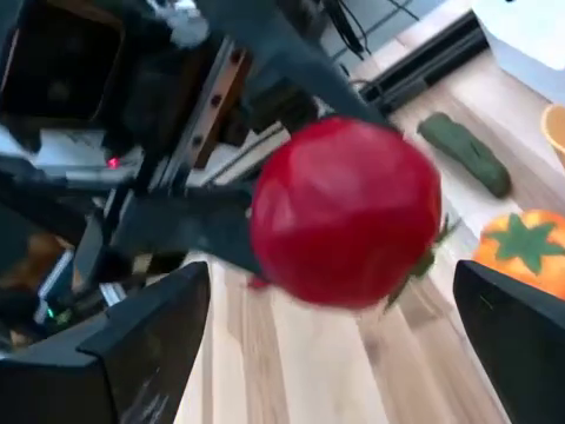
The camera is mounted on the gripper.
Need the left-right offset of the tomato at x=345, y=210 wrt the fingertips. Measure in cm.
Answer:
right 0.3 centimeters
In image space from the wrist cam, does the gripper go up or down toward the tomato at x=345, y=210?
Answer:
up
